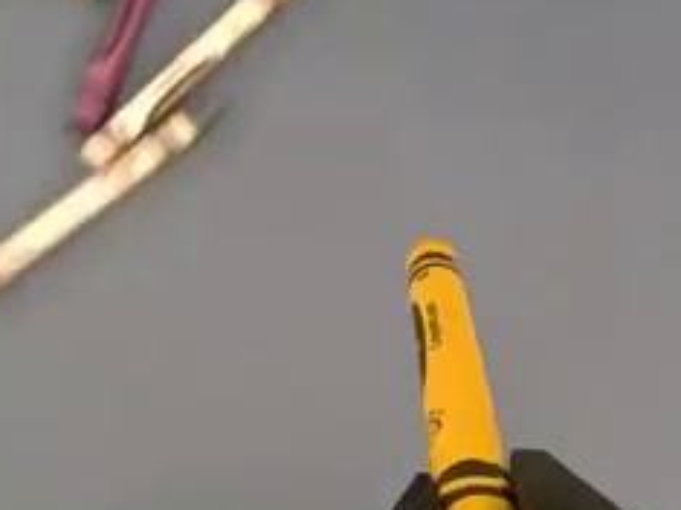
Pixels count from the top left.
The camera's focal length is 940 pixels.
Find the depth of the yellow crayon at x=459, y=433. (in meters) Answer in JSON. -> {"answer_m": 0.105}
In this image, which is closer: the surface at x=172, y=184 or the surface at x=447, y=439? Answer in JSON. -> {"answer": "surface at x=447, y=439"}
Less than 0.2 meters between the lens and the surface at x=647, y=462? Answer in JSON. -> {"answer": false}
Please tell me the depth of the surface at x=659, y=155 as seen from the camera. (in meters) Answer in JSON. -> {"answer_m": 0.277}
